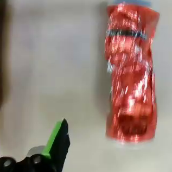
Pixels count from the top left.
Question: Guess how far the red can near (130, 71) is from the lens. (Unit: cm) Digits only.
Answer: 17.1

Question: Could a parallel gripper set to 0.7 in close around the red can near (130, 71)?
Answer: no

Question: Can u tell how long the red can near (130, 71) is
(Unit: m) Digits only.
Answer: 0.122

